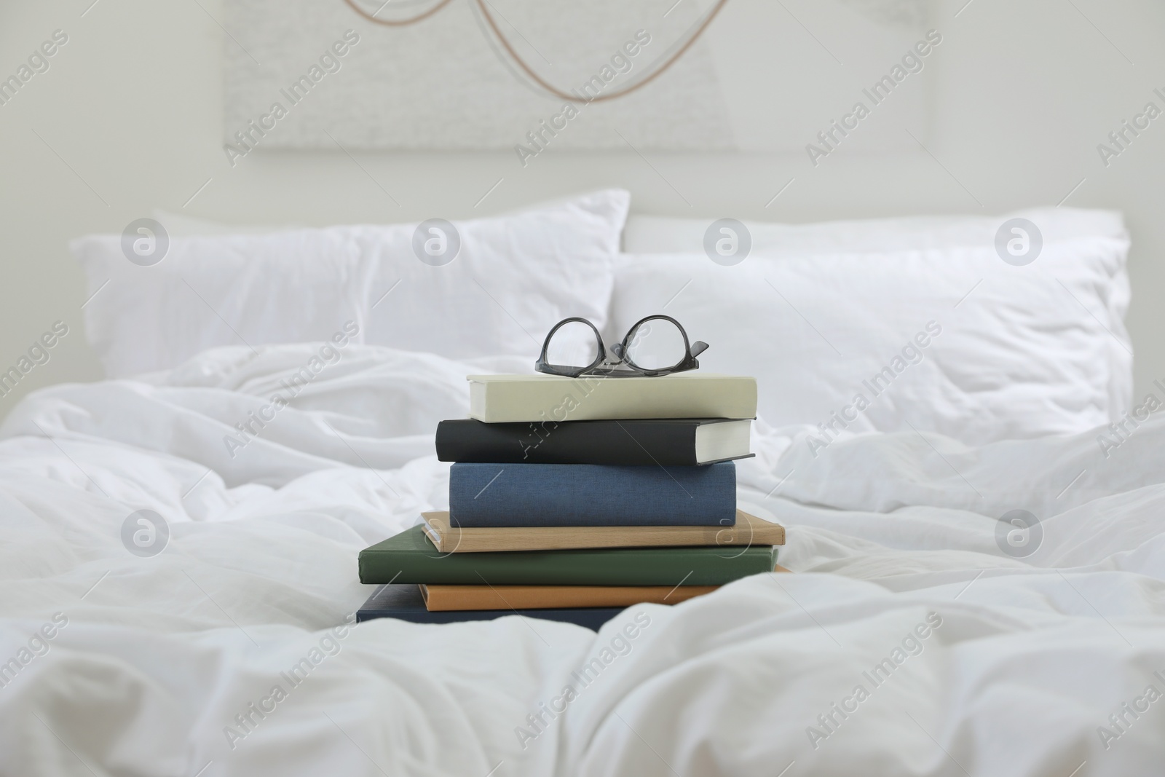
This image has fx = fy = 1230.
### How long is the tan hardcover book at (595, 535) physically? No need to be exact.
23 centimetres

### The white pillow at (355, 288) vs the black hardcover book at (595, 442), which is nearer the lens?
the black hardcover book

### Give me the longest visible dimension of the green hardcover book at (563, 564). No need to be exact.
26 centimetres

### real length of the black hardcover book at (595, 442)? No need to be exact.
20 centimetres

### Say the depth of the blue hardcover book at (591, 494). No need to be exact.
80 centimetres

